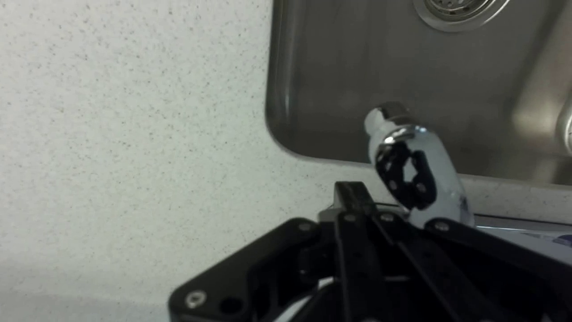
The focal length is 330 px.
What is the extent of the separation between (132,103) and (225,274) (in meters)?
0.22

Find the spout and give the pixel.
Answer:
(440,170)

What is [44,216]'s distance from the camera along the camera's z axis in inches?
13.01

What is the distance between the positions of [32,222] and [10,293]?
4.45 inches

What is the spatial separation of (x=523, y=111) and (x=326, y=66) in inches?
10.11

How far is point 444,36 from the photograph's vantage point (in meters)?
0.39

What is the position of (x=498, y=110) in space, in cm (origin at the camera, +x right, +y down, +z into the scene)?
(26.9, -6.5, 41.7)

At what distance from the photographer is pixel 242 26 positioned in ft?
0.78

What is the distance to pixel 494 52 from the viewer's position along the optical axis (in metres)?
0.39

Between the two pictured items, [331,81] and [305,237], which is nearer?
[305,237]

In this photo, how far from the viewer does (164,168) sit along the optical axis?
29.8cm

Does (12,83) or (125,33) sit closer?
(125,33)

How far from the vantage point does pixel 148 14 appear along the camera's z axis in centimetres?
23.7

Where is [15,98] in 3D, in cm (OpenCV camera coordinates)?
(-22.5, -5.2, 27.2)

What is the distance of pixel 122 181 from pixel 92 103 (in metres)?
0.08

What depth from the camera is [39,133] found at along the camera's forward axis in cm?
28.6

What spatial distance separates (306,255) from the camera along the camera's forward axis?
0.386ft

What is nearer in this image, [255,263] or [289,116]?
[255,263]
